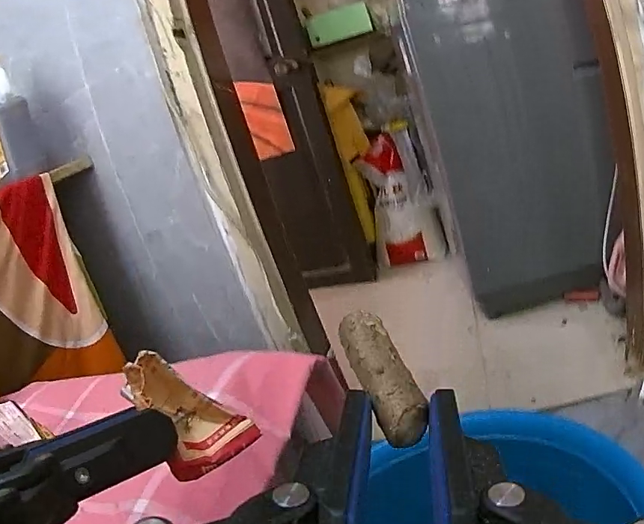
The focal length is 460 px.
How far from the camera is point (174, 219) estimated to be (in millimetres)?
765

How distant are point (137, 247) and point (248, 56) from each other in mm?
871

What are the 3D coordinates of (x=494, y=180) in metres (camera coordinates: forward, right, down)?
(0.977, 0.385, -0.190)

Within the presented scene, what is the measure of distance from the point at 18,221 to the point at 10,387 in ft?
0.77

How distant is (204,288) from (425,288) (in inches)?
32.09

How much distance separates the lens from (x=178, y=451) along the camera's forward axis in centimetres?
14.2

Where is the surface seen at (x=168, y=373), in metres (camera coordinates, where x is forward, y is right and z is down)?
(0.150, -0.054, 0.037)

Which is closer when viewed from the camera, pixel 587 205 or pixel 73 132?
pixel 73 132

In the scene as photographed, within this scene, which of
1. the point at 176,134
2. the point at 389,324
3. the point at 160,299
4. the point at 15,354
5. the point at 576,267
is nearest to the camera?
the point at 15,354

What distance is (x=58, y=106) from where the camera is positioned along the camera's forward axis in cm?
71.9

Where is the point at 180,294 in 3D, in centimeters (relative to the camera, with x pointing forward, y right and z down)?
(82.4, -26.3, 5.7)

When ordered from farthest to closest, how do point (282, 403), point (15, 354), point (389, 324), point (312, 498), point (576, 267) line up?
point (389, 324), point (576, 267), point (15, 354), point (282, 403), point (312, 498)

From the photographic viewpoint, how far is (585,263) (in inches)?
39.77

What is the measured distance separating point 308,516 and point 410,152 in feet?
5.14

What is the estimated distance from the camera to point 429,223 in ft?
5.20

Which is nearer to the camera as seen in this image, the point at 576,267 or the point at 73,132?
the point at 73,132

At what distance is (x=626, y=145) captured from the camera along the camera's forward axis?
2.042 ft

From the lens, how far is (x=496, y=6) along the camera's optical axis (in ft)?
2.72

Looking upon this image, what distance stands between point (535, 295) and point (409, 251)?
0.59m

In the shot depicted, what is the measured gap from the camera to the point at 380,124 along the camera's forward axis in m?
1.60

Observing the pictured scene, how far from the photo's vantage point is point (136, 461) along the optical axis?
0.13 metres

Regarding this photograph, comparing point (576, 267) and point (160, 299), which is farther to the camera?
point (576, 267)

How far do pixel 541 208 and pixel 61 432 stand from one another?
101.9 centimetres
